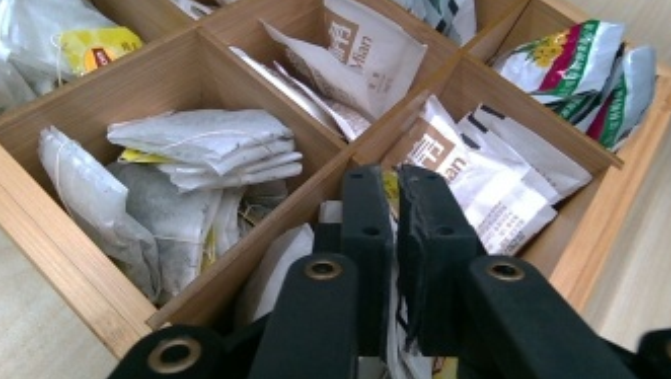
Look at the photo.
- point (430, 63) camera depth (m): 0.172
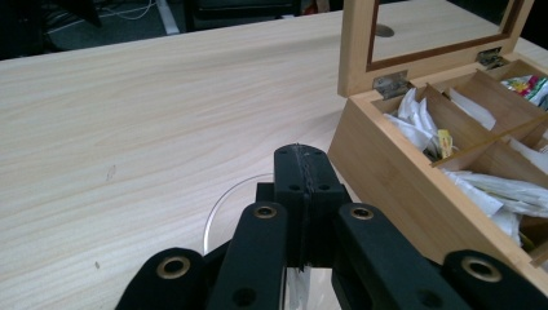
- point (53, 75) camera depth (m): 0.321
